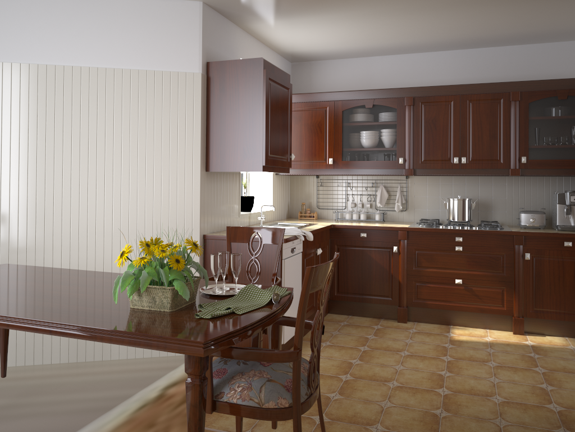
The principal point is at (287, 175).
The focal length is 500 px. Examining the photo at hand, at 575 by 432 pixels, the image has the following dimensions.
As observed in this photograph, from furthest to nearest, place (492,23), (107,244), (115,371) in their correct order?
(492,23) → (107,244) → (115,371)

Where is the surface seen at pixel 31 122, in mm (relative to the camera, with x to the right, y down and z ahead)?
(-1664, -345, 3222)

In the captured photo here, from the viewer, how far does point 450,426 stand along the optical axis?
2422 mm

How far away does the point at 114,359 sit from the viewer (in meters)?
3.32

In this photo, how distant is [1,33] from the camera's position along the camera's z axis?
10.5 ft

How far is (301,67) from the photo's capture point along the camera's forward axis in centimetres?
521

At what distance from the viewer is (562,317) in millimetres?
3840

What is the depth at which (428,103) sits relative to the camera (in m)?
4.32

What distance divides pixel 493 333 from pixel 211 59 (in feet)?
10.00

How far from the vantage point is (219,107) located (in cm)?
350

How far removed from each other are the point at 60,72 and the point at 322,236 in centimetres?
236

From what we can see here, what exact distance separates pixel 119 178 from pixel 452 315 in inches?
113

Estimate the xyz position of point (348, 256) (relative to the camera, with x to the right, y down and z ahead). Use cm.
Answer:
(54, 72, 442)

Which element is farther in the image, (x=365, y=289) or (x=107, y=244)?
(x=365, y=289)

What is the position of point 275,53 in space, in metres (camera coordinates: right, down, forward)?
(-0.11, -1.19, 4.83)

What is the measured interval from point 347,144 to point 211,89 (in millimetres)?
1541

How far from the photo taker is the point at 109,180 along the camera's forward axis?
3.32 m

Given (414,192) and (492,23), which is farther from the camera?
(414,192)

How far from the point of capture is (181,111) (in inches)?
135

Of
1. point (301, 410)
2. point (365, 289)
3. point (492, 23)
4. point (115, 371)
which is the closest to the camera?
point (301, 410)

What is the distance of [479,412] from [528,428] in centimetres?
24

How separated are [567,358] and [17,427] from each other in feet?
11.1

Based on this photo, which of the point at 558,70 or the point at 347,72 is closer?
the point at 558,70
